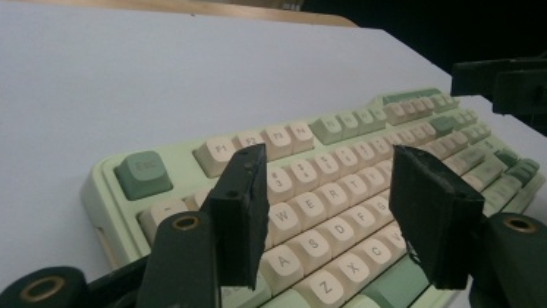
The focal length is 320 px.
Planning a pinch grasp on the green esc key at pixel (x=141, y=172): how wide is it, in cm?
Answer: 2 cm
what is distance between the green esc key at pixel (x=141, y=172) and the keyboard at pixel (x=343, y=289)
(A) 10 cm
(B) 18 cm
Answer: A
